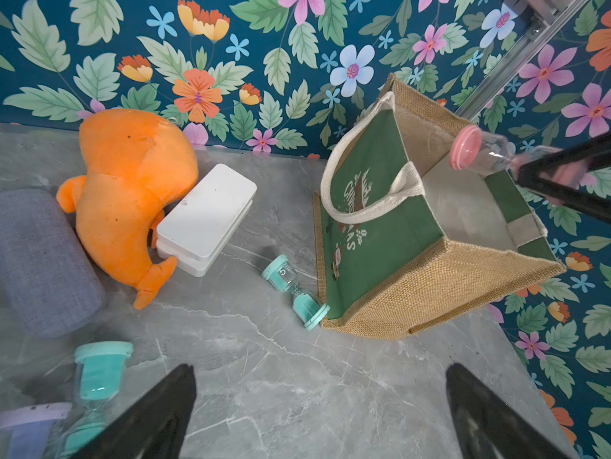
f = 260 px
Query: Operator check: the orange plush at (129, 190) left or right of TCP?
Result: left
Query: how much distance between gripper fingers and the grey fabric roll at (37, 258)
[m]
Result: 0.307 meters
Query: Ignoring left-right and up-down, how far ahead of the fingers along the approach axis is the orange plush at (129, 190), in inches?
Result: 8.3 inches
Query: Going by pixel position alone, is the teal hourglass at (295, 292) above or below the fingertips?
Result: above
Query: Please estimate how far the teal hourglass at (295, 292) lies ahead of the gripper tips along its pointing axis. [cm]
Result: 22.7 centimeters
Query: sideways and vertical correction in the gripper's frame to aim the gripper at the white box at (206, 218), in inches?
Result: left: 5.9 inches / down: 1.8 inches
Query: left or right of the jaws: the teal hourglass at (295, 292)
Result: left
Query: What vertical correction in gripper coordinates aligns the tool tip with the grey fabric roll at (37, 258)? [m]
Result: down: 0.043 meters
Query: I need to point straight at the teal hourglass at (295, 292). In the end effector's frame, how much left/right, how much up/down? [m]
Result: left: 0.042 meters / down: 0.151 meters
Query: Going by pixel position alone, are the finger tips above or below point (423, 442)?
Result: above
